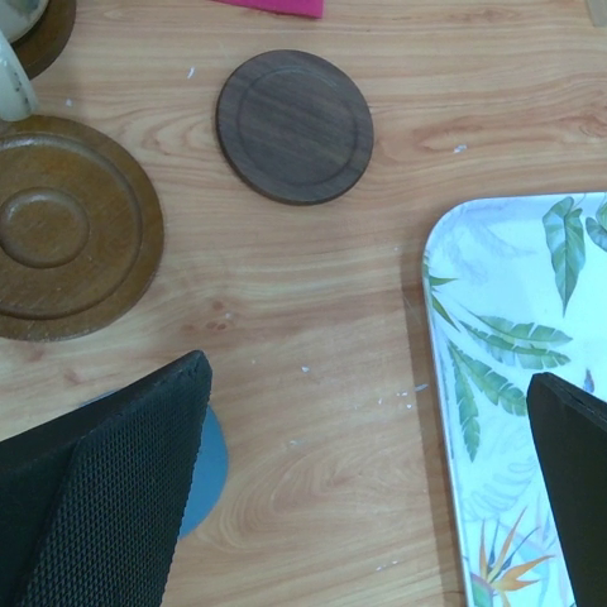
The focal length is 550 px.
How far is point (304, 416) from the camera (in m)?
0.30
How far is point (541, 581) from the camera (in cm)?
33.1
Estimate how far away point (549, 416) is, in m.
0.13
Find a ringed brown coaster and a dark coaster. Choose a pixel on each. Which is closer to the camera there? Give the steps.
Ringed brown coaster: pixel (32, 211), depth ~ 26.1 cm
Dark coaster: pixel (292, 110), depth ~ 30.8 cm
Compare the depths: 26.1 < 30.8
Closer: ringed brown coaster
